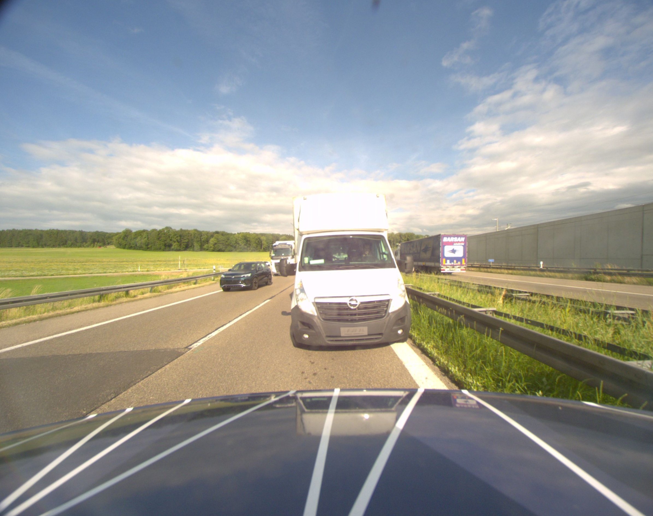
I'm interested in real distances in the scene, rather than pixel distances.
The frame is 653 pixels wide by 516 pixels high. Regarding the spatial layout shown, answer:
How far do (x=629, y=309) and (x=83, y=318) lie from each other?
709 inches

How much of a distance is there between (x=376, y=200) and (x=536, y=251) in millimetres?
34046

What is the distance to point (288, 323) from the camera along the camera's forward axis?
12.9 feet

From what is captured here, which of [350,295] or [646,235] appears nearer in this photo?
[350,295]

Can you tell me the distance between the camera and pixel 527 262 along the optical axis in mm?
30567

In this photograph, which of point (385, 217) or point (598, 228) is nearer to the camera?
point (385, 217)

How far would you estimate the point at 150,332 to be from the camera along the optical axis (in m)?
6.58

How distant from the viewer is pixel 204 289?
1694cm

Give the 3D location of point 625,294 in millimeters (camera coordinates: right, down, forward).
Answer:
(13859, 1672, 10795)

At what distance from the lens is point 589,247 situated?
75.0 ft

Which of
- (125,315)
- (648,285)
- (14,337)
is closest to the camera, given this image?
(14,337)

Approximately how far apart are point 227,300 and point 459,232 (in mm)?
18565

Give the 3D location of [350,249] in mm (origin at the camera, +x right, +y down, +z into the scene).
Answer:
(578, -192, 5867)

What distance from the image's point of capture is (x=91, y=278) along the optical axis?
148 feet

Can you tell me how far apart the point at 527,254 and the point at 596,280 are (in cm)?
1581

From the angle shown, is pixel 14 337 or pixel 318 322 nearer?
pixel 318 322

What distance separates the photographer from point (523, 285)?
14.8m

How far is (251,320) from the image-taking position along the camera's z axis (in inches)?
283

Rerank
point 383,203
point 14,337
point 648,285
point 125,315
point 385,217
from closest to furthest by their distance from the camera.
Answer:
point 385,217 < point 383,203 < point 14,337 < point 125,315 < point 648,285

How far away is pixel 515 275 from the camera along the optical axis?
23.7m

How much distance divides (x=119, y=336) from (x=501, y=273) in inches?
1232

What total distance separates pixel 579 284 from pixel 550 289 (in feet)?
16.9

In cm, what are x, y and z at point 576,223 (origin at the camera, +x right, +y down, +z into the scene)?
(2547, -351, 2413)
